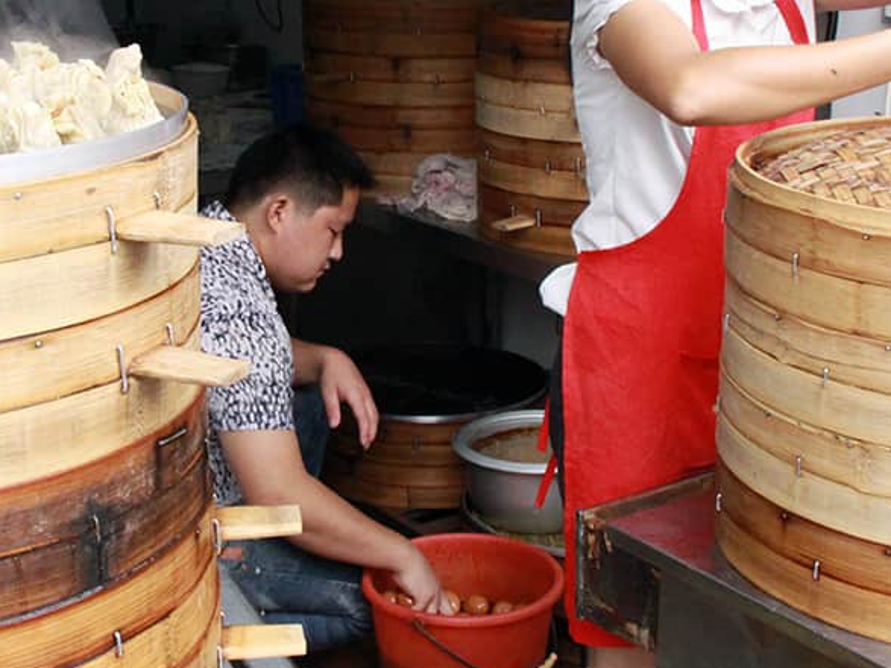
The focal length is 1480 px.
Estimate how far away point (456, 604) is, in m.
3.716
